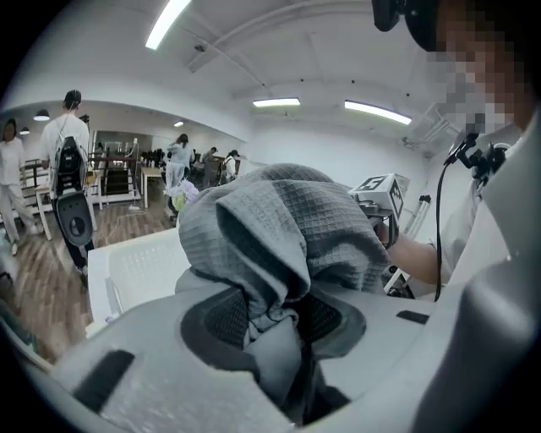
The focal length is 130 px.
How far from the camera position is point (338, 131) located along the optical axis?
10.120ft

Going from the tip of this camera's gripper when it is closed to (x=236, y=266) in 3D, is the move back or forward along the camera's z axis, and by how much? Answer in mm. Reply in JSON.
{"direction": "back", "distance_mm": 37}

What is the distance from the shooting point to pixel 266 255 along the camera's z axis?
2.68 inches

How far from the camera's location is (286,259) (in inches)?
2.56

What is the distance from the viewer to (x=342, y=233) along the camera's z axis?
0.236ft

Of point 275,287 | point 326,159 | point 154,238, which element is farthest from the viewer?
point 326,159

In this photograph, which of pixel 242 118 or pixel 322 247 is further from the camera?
pixel 242 118

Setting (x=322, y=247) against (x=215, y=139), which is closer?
(x=322, y=247)

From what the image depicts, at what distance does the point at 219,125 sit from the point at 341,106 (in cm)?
356.3

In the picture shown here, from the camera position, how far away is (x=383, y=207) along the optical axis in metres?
0.157

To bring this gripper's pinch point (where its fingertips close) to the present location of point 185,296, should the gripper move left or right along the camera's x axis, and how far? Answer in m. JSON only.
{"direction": "left", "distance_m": 0.052}

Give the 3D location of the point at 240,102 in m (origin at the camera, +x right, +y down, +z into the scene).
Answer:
(-0.983, -3.770, 3.345)

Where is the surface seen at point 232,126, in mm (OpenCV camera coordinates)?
(-1295, -3059, 3717)

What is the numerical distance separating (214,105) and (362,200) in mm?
4586

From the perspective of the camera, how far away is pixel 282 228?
73 mm

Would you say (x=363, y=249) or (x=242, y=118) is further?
(x=242, y=118)

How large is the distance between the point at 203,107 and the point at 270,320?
4.498 metres

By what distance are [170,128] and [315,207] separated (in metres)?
4.939

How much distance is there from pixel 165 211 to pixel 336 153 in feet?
15.204

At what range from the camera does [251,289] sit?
0.237 feet

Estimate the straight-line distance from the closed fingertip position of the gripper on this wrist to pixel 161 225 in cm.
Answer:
256.7

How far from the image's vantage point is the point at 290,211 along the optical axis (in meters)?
0.080

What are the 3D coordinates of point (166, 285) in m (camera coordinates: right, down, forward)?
(-0.243, 0.163, 0.230)

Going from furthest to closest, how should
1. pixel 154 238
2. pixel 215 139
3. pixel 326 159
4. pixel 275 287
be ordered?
pixel 215 139, pixel 326 159, pixel 154 238, pixel 275 287

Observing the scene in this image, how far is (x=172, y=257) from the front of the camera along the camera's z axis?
1.028ft

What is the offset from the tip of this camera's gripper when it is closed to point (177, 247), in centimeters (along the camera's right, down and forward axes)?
(-28.4, 4.0, 21.8)

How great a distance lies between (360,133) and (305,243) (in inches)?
174.27
